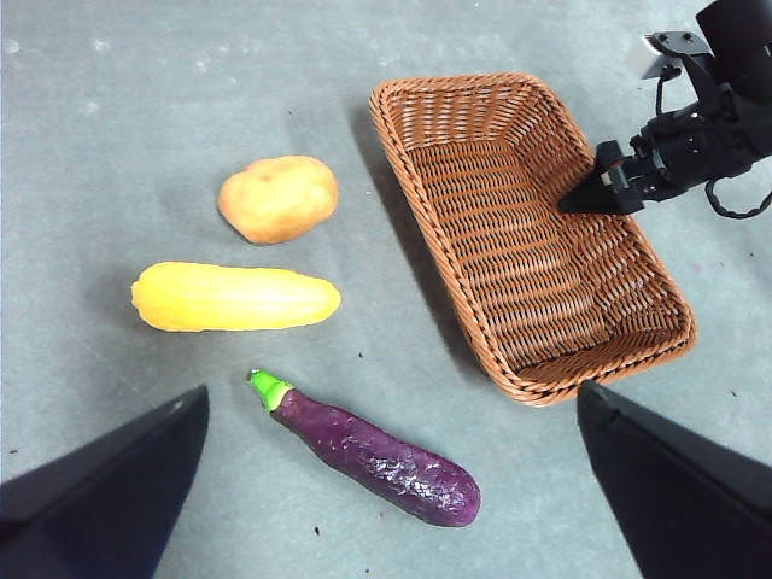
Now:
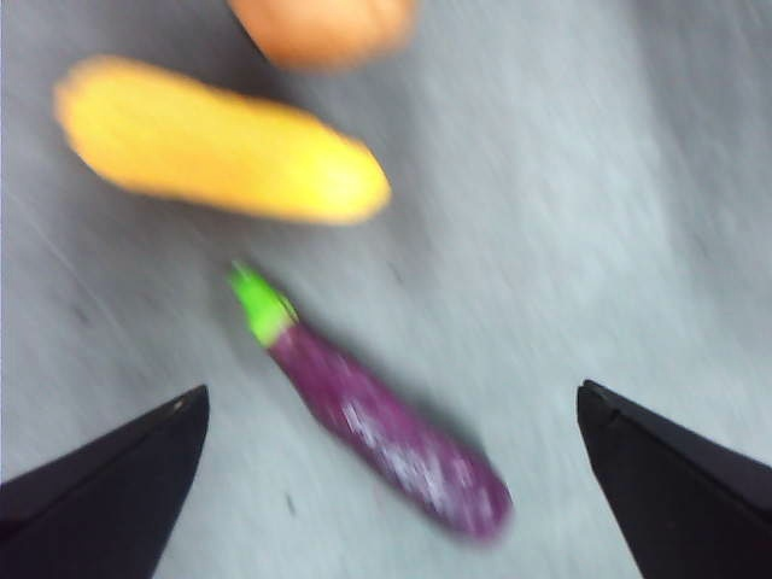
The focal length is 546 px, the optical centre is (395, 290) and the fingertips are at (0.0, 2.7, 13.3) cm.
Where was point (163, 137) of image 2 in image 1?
[198, 295]
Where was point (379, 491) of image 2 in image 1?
[379, 505]
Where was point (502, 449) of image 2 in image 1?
[466, 459]
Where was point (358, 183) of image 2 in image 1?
[323, 299]
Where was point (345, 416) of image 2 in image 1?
[344, 448]
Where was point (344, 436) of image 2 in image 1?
[346, 463]
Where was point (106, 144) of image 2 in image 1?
[162, 306]
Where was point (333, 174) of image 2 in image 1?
[305, 295]
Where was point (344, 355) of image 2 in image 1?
[334, 407]
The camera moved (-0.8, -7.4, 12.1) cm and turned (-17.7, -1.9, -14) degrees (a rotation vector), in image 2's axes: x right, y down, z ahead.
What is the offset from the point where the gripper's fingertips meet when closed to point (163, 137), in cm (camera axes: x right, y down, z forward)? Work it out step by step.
Same point in image 1: (198, 295)
Lens distortion: small
Corrected for the turn = (198, 295) rotated by (17.7, 1.9, 14) degrees = (233, 75)
Shift in x = 233 - 163 = 70 px
Pixels from centre = 233 - 395 = -162 px
Depth = (focal length * move right - pixels from centre * move ahead) / shift = (546 * (-0.8) - (-162) * 12.1) / 70 = (-436.8 - (-1960.2)) / 70 = 1523.4 / 70 = 21.8 cm
Right of the camera = (x - centre x) * depth / focal length = (163 - 395) * 21.8 / 546 = -9.3 cm
Down from the camera = (y - centre y) * depth / focal length = (137 - 290) * 21.8 / 546 = -6.1 cm
From the fingertips = (right, down, depth) - fingertips = (-9.3, -6.1, 21.8) - (0.0, 2.7, 13.3) = (-9.3, -8.8, 8.5) cm
If I closed now, would that point be between the fingertips? no
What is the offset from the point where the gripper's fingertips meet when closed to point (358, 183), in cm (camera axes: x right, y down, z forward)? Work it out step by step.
Same point in image 1: (323, 299)
Lens distortion: small
Corrected for the turn = (323, 299) rotated by (17.7, 1.9, 14) degrees = (360, 111)
Shift in y = 111 - 183 = -72 px
Pixels from centre = 111 - 290 = -179 px
Depth = (focal length * move down - pixels from centre * move ahead) / shift = (546 * (-7.4) - (-179) * 12.1) / (-72) = (-4040.4 - (-2165.9)) / (-72) = -1874.5 / (-72) = 26.0 cm
Right of the camera = (x - centre x) * depth / focal length = (358 - 395) * 26.0 / 546 = -1.8 cm
Down from the camera = (y - centre y) * depth / focal length = (183 - 290) * 26.0 / 546 = -5.1 cm
From the fingertips = (right, down, depth) - fingertips = (-1.8, -5.1, 26.0) - (0.0, 2.7, 13.3) = (-1.8, -7.8, 12.7) cm
If I closed now, would that point be between the fingertips? no
